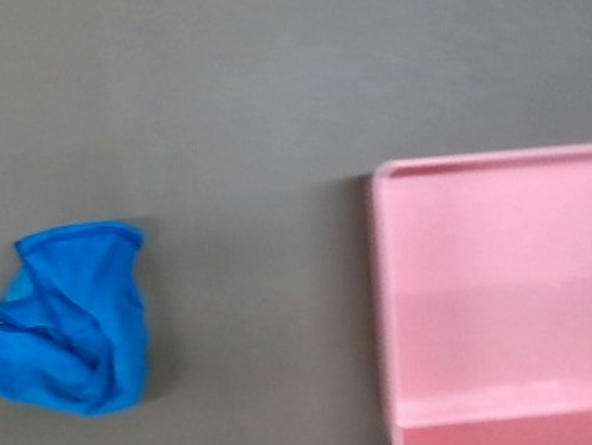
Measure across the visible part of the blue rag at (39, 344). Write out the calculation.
True span ≈ 14.4 cm
Endpoints: (35, 234), (42, 405)
Apparent span = √((42 - 35)² + (405 - 234)²) = 171 px
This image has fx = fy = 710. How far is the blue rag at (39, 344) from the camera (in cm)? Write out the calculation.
Depth = focal length × true span / apparent span = 710 × 14.4 / 171 = 59.8 cm
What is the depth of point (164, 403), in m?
0.61
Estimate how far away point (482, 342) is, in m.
0.60
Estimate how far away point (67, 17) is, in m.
0.56
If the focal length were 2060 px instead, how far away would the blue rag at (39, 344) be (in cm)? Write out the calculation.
Depth = focal length × true span / apparent span = 2060 × 14.4 / 171 = 173.5 cm
